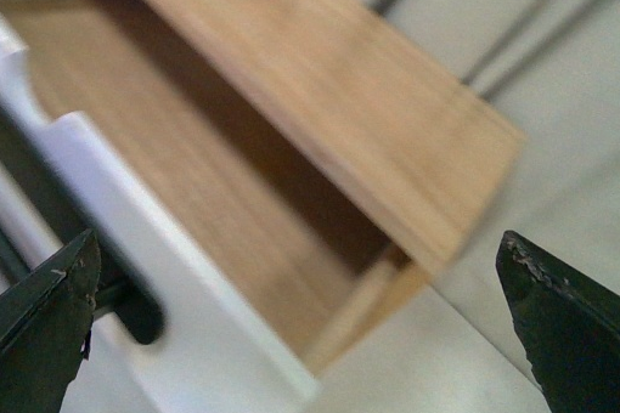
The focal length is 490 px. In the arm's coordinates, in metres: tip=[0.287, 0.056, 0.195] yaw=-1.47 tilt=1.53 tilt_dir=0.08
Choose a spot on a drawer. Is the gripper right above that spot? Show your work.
Drawer: at (206, 118)
Going straight down, the gripper lands at: (178, 381)
Offset right in the picture ≈ 0.014 m
Offset up in the picture ≈ 0.236 m
Picture right, in the arm's axes = (cos(yaw), sin(yaw)) = (cos(-1.47), sin(-1.47)) = (0.101, -0.995)
Picture up, in the arm's axes = (-sin(yaw), cos(yaw)) = (0.995, 0.101)
Move = offset right × picture right + offset up × picture up = 0.014 × (0.101, -0.995) + 0.236 × (0.995, 0.101) = (0.236, 0.010) m
Target = tip + move = (0.287, 0.056) + (0.236, 0.010) = (0.523, 0.066) m
Distance to move = √(0.236² + 0.010²) = 0.236 m
Lined up (within 0.02 m)? 0.236 ≥ 0.02, so no
